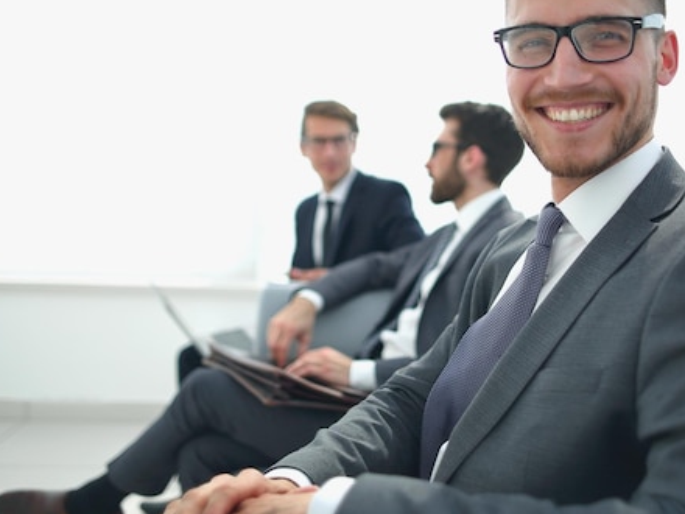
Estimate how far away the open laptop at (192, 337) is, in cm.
336.3
